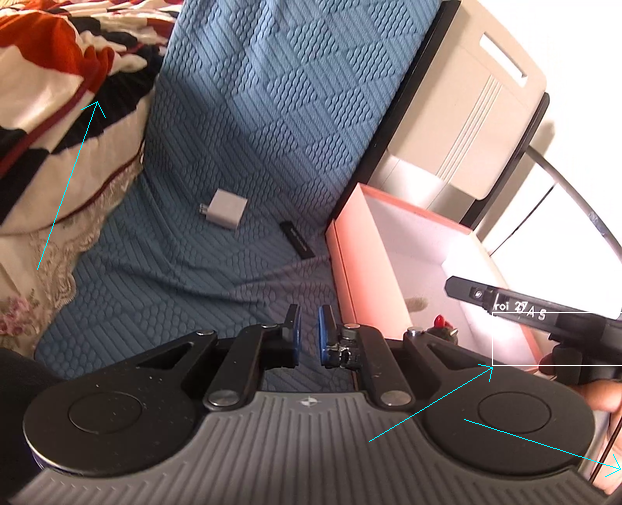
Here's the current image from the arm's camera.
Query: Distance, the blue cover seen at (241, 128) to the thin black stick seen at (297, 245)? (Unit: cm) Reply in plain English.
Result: The distance is about 20.9 cm.
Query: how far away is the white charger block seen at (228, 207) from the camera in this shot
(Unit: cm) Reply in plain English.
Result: It's 43.7 cm away.
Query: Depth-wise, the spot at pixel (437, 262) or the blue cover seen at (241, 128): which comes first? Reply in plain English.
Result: Going with the blue cover seen at (241, 128).
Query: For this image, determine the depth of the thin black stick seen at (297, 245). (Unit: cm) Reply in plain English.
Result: I'd estimate 47.7 cm.
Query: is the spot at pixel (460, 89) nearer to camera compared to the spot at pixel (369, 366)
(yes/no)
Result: no
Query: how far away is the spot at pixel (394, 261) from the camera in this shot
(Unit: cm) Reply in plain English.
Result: Somewhere near 56.1 cm.
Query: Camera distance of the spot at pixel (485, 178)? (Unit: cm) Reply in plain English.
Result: I'd say 53.8 cm.
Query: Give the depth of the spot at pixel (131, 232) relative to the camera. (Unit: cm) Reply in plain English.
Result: Depth: 34.5 cm.
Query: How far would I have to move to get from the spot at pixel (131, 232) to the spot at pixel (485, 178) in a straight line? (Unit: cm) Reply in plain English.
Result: About 66.7 cm.
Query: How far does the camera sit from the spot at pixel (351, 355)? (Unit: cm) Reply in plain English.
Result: Maybe 9.6 cm.
